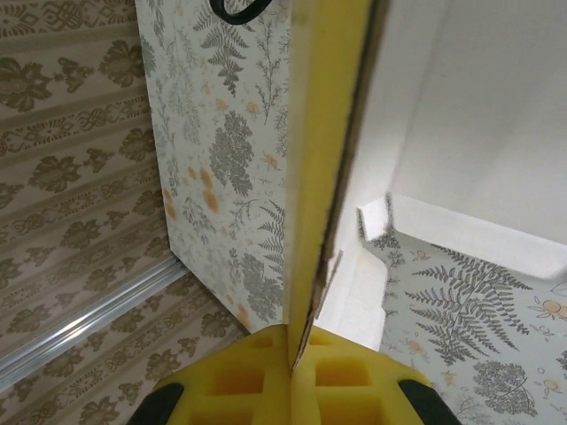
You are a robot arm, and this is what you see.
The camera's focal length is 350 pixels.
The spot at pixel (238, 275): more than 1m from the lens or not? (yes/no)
no
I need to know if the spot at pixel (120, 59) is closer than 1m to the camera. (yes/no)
yes
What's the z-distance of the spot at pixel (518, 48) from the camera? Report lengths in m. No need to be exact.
0.19m or so.
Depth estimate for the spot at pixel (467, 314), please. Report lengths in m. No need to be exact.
Depth: 0.31m.
